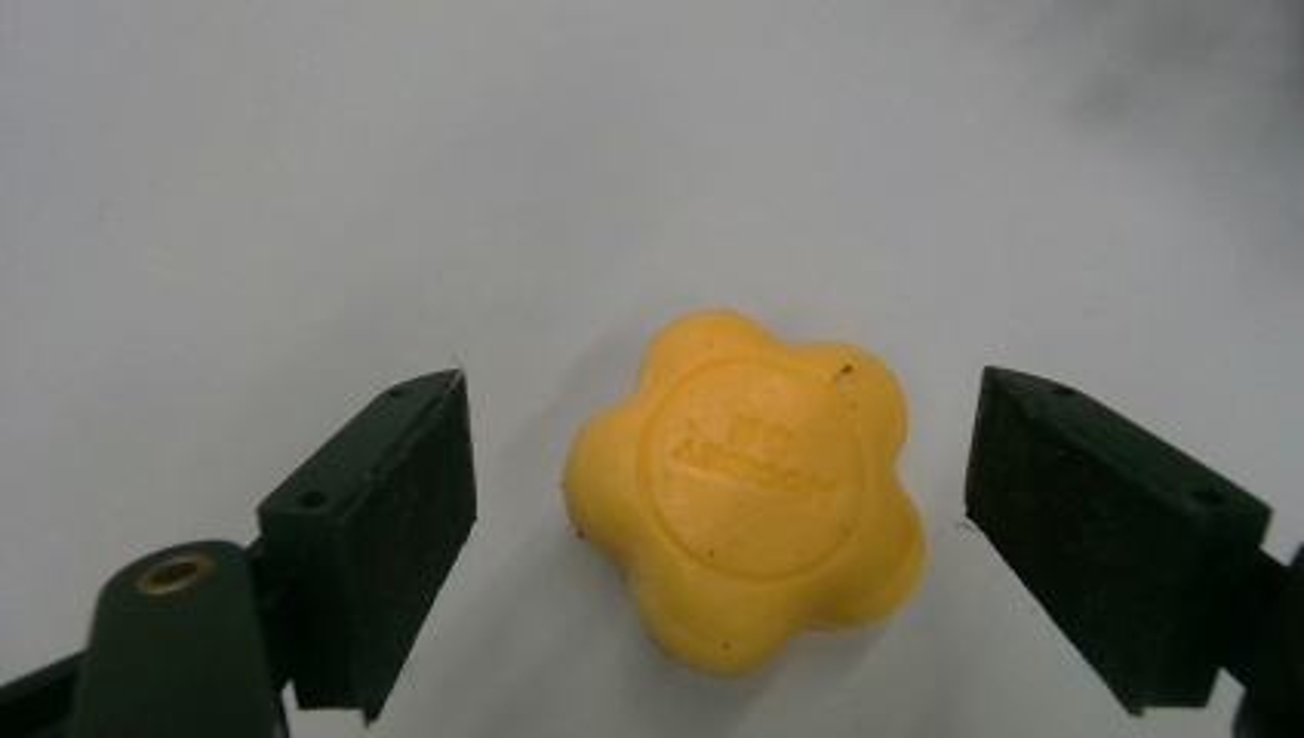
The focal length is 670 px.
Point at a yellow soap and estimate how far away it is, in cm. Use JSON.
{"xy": [745, 490], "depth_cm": 11.3}
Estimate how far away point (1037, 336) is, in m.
0.161
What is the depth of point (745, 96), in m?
0.189
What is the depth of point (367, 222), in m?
0.173
